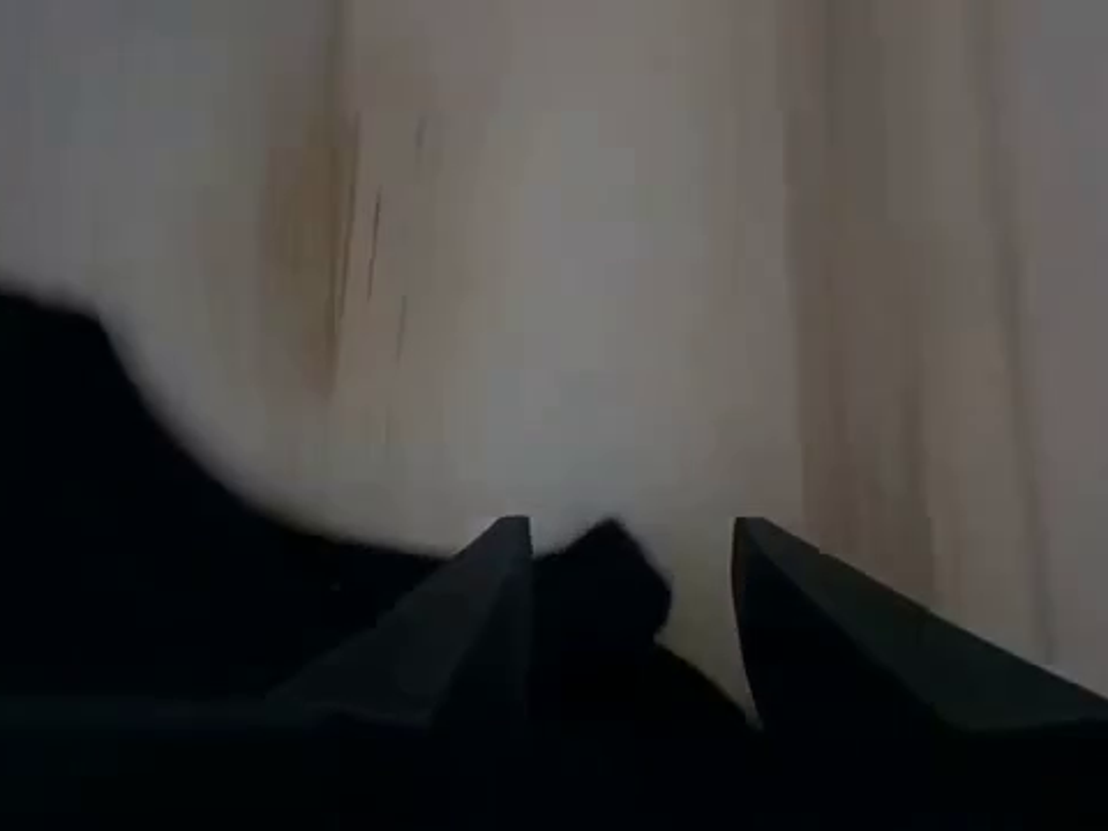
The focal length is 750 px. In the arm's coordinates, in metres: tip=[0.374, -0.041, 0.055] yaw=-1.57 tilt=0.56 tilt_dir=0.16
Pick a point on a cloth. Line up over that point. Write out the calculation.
Cloth: pixel (603, 575)
Where the gripper would land: (636, 554)
Gap right in the image ≈ -0.008 m
Gap up in the image ≈ -0.005 m
Image right, in the arm's axes = (cos(yaw), sin(yaw)) = (cos(-1.57), sin(-1.57)) = (0.001, -1.000)
Image up, in the arm's axes = (-sin(yaw), cos(yaw)) = (1.000, 0.001)
Move = gap right × image right + gap up × image up = -0.008 × (0.001, -1.000) + (-0.005) × (1.000, 0.001) = (-0.005, 0.008) m
New position = tip + move = (0.374, -0.041) + (-0.005, 0.008) = (0.369, -0.033) m
Length of the move = √((-0.005)² + 0.008²) = 0.009 m
Lined up to begin with (within 0.02 m)? 0.009 < 0.02, so yes
